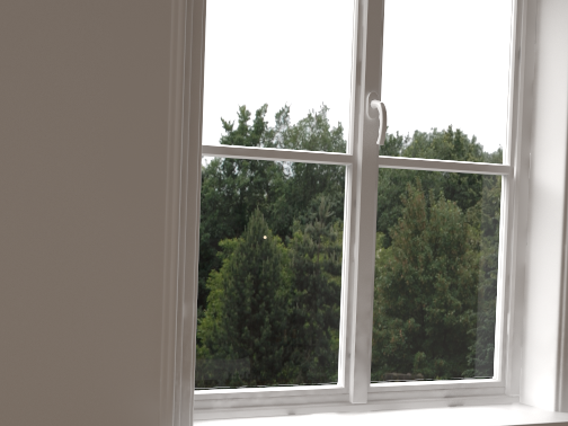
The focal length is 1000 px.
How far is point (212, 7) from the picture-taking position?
2.46 meters

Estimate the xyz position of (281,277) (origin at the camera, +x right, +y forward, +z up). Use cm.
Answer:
(-1, 255, -17)

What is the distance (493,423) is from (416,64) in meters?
0.96

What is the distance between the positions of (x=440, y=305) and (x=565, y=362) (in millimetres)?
364

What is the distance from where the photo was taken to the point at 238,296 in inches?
98.1

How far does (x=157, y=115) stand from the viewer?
217cm

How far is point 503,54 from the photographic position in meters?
2.86

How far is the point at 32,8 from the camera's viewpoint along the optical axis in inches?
80.7

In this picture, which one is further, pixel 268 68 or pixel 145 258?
pixel 268 68

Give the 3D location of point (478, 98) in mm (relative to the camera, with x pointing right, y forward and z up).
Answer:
(537, 2823, 315)

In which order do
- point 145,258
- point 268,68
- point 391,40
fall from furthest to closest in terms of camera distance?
point 391,40 > point 268,68 > point 145,258

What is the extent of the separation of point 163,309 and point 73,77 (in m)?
0.53

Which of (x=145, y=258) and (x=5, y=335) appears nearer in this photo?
(x=5, y=335)

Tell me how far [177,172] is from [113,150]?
0.49 ft

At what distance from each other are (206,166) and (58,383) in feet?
2.21

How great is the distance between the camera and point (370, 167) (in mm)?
2625

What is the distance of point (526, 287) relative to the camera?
285 cm

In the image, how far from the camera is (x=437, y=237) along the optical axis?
9.07ft

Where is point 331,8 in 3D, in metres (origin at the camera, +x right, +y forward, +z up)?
(0.12, 2.61, 0.52)

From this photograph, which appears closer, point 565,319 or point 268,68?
point 268,68

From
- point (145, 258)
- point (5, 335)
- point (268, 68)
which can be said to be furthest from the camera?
point (268, 68)

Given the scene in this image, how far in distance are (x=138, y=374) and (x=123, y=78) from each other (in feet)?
2.10

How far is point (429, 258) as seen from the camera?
2754mm
